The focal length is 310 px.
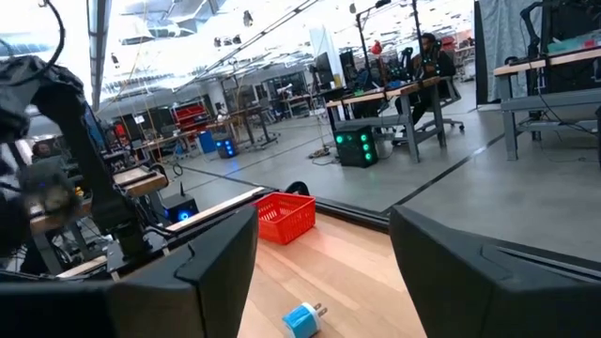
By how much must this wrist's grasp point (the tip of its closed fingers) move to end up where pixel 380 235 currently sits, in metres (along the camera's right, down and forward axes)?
(0.129, 0.098, 0.413)

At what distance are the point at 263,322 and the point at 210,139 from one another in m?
5.26

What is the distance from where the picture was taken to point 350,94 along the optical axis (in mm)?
3581

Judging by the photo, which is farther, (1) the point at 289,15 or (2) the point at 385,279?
(1) the point at 289,15

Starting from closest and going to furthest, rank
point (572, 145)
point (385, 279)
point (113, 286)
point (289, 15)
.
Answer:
point (113, 286) → point (385, 279) → point (572, 145) → point (289, 15)

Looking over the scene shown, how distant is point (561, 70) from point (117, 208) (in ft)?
10.40

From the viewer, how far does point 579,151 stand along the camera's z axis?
8.265ft

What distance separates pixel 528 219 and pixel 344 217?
5.867 feet

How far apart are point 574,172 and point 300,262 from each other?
2.67 meters

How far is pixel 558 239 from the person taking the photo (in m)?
1.60

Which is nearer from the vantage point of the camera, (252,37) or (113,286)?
(113,286)

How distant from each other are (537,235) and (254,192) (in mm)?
1672

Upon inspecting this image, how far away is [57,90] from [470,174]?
286.2 centimetres

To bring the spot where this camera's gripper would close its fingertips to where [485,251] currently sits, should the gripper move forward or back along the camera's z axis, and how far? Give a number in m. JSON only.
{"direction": "back", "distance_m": 0.038}

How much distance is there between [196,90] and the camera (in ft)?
16.94

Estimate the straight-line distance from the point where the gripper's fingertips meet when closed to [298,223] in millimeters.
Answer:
494

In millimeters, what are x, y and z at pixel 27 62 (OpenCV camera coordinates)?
(-429, -166, 478)

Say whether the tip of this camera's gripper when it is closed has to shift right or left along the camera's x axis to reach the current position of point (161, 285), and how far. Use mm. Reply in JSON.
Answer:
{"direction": "left", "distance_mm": 35}

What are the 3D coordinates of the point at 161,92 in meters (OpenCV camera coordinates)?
(-2.230, -1.210, 4.907)

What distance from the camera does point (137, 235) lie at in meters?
0.68

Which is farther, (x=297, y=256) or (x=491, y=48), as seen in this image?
(x=491, y=48)

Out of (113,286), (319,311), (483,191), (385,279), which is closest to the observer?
(113,286)

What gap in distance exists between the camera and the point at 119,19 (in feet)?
14.09

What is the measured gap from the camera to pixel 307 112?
5577mm

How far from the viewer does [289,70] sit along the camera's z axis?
5.45 metres

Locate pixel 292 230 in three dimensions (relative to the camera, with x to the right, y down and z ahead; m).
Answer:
(-0.013, 0.121, 0.587)

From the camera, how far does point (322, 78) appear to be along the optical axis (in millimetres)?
3981
